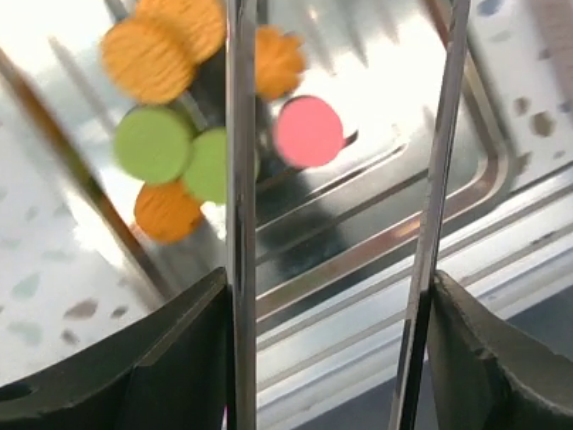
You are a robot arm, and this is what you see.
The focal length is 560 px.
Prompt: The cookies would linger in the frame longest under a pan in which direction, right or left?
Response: Left

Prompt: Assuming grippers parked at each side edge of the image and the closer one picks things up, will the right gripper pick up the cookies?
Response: No

